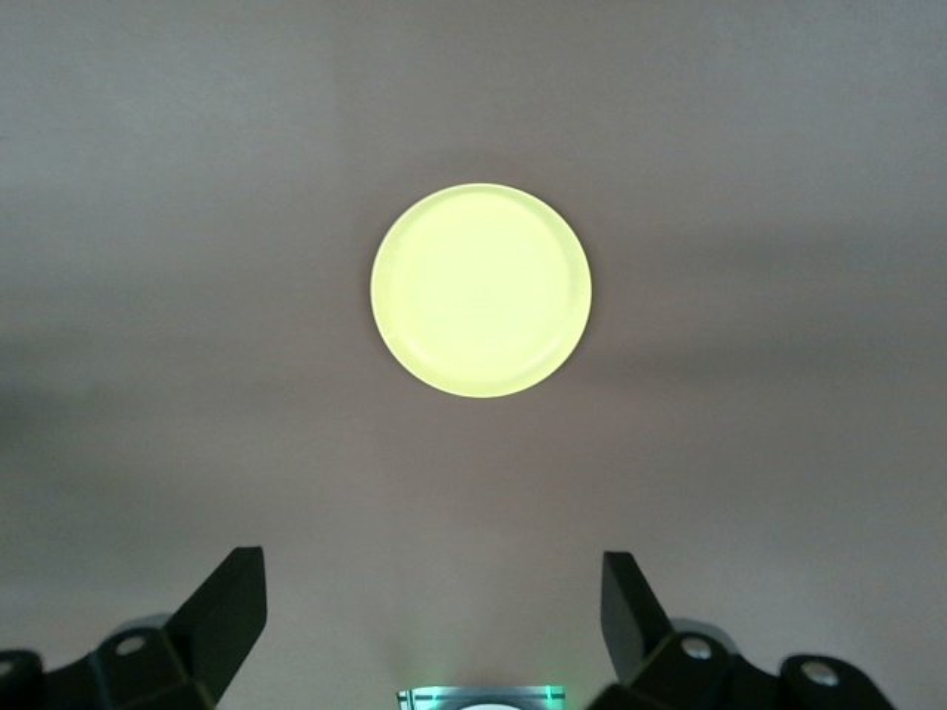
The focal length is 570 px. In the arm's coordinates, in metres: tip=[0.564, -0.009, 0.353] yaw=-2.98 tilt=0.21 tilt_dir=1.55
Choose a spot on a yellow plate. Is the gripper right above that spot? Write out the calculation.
Yellow plate: at (481, 281)
Where the gripper would land: (475, 296)
Error right in the image: about 0.005 m
Error up in the image: about 0.012 m
Image right, in the arm's axes = (cos(yaw), sin(yaw)) = (cos(-2.98), sin(-2.98)) = (-0.987, -0.161)
Image up, in the arm's axes = (-sin(yaw), cos(yaw)) = (0.161, -0.987)
Move = error right * image right + error up * image up = 0.005 * (-0.987, -0.161) + 0.012 * (0.161, -0.987) = (-0.003, -0.013) m
New position = tip + move = (0.564, -0.009) + (-0.003, -0.013) = (0.561, -0.022) m
Length of the move = sqrt((-0.003)^2 + (-0.013)^2) = 0.013 m
Lined up (within 0.02 m)? 0.013 < 0.02, so yes
